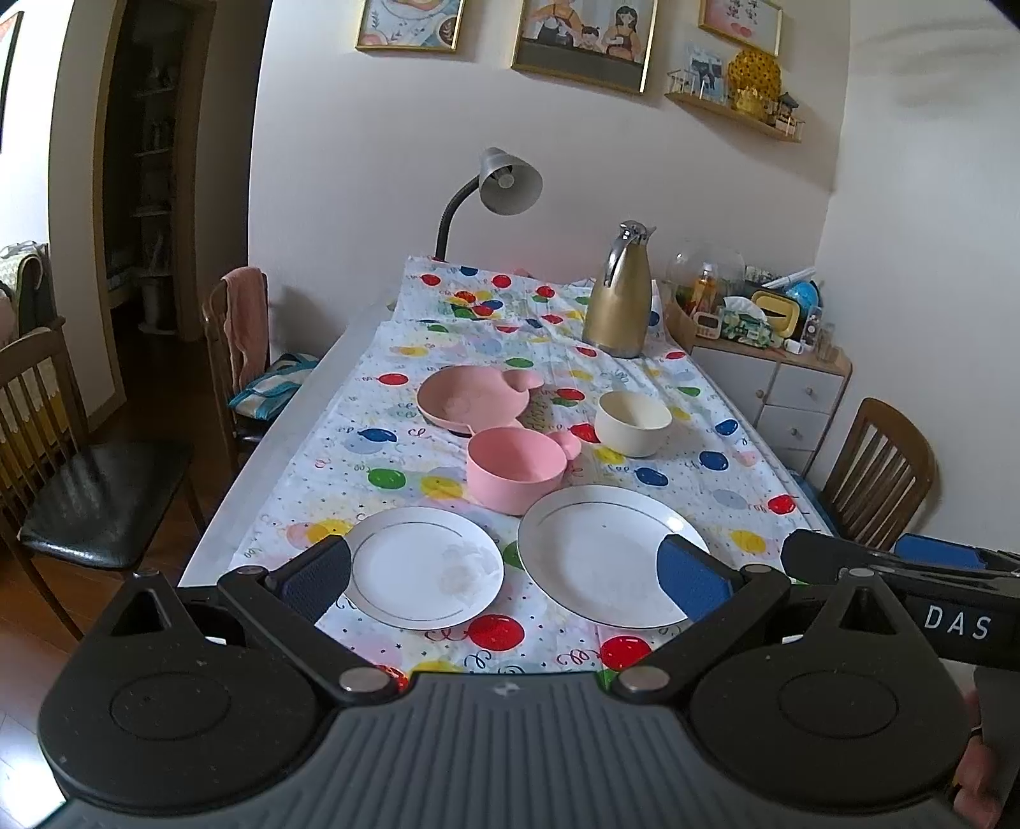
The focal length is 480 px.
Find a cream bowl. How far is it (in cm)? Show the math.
Pixel: (628, 433)
Opposite edges: (596, 417), (667, 432)
Size in pixels = √((667 - 596)² + (432 - 417)²) = 73 px
True size ≈ 10.0 cm
Distance from the camera = focal length · true size / size in pixels = 480 · 10.0 / 73 = 65.8 cm
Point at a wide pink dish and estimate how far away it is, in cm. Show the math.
Pixel: (462, 398)
Opposite edges: (416, 397), (528, 402)
Size in pixels = √((528 - 416)² + (402 - 397)²) = 112 px
True size ≈ 16.7 cm
Distance from the camera = focal length · true size / size in pixels = 480 · 16.7 / 112 = 71.6 cm
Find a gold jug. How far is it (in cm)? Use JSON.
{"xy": [621, 298], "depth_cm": 93.0}
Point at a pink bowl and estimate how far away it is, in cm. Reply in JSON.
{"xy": [511, 484], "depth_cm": 48.0}
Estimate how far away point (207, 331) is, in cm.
90.8
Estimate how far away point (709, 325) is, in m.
1.13
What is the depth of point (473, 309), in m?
1.09
